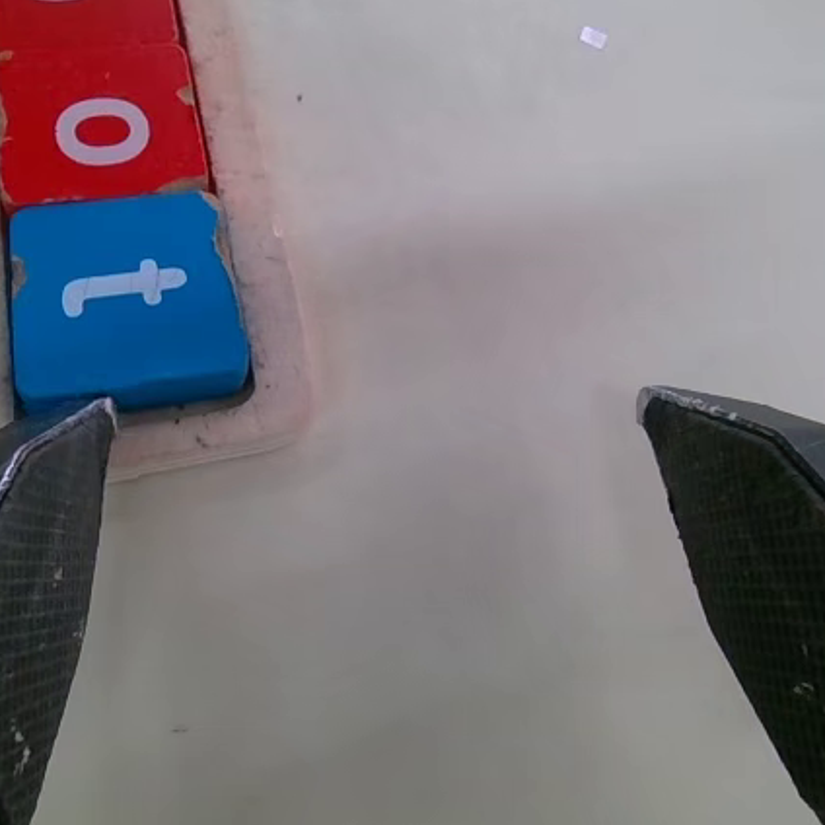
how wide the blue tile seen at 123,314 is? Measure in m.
0.030 m
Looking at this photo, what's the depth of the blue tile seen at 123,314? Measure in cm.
10.6 cm
